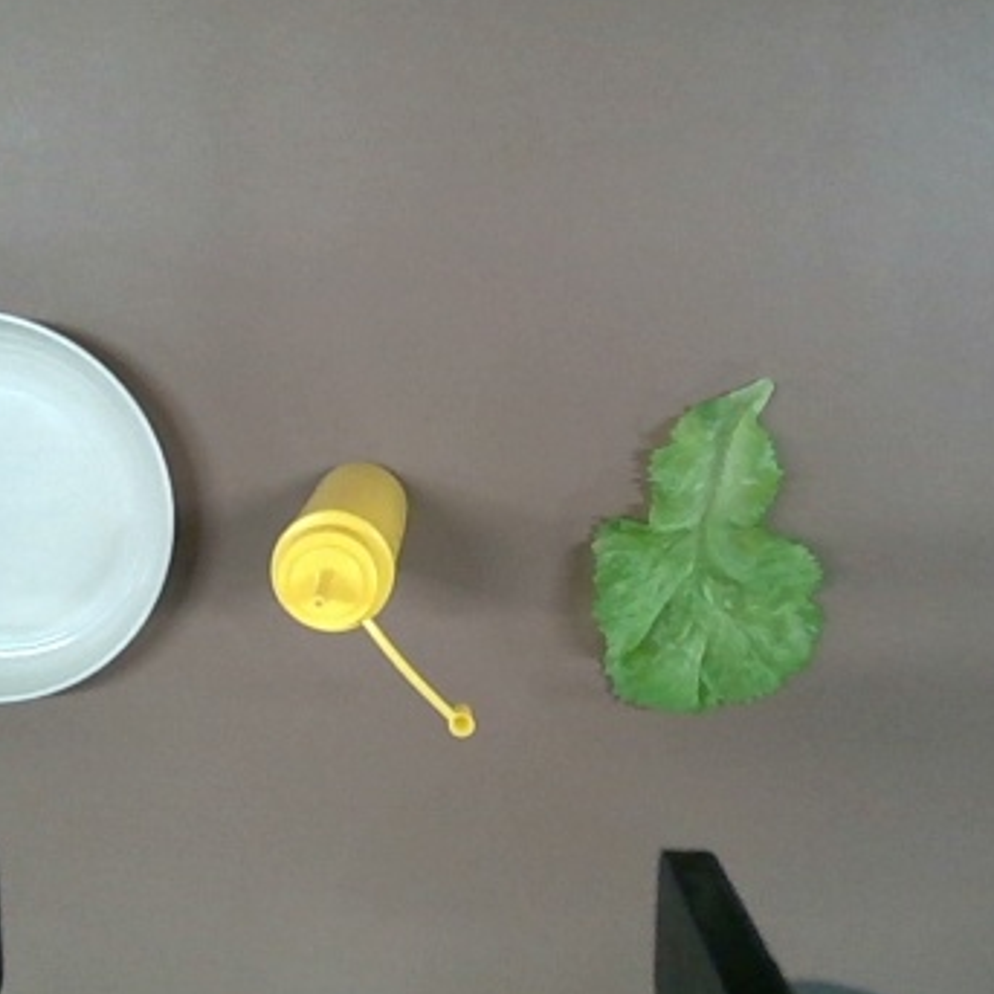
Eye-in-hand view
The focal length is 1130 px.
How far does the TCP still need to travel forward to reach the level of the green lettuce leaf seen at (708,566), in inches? 14.9 in
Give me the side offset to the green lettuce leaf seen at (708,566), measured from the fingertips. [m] Right by 0.158 m
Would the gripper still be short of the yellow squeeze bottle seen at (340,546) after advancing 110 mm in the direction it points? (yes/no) Yes
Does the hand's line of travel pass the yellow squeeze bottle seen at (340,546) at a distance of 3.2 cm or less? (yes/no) Yes
